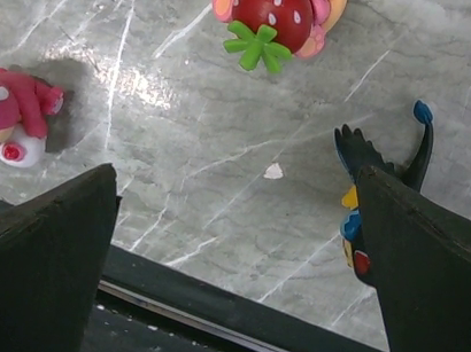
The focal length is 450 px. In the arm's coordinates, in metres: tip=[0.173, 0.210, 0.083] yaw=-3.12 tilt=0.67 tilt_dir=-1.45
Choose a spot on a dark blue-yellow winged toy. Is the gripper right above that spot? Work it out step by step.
Dark blue-yellow winged toy: at (356, 153)
Spot straight below the gripper: (255, 127)
Offset right in the image ≈ 0.046 m
Offset up in the image ≈ -0.005 m
Image right, in the arm's axes = (cos(yaw), sin(yaw)) = (cos(-3.12), sin(-3.12)) = (-1.000, -0.022)
Image up, in the arm's axes = (-sin(yaw), cos(yaw)) = (0.022, -1.000)
Move = offset right * image right + offset up * image up = 0.046 * (-1.000, -0.022) + (-0.005) * (0.022, -1.000) = (-0.046, 0.004) m
Goal = tip + move = (0.173, 0.210) + (-0.046, 0.004) = (0.127, 0.214) m
Distance to move = sqrt((-0.046)^2 + 0.004^2) = 0.046 m
Lined up (within 0.02 m)? 0.046 >= 0.02, so no
